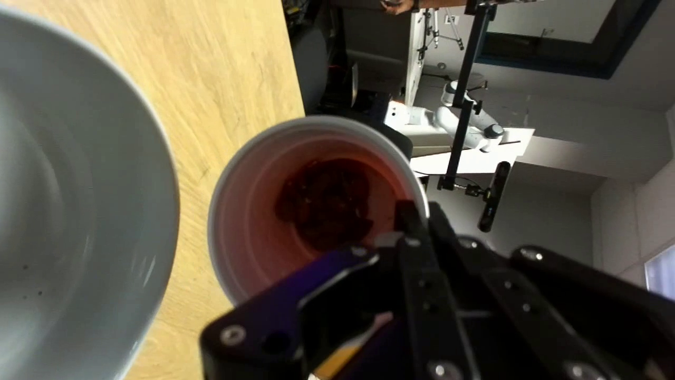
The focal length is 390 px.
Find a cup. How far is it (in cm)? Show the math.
Pixel: (242, 233)
Edge pixels: (208, 237), (399, 149)
Size in pixels = √((399 − 208)² + (237 − 149)²) = 210 px
Actual size ≈ 9.6 cm
Depth = focal length × actual size ÷ size in pixels = 390 × 9.6 ÷ 210 = 17.8 cm
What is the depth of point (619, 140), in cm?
369.5
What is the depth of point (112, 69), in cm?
16.2
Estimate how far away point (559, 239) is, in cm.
473.7
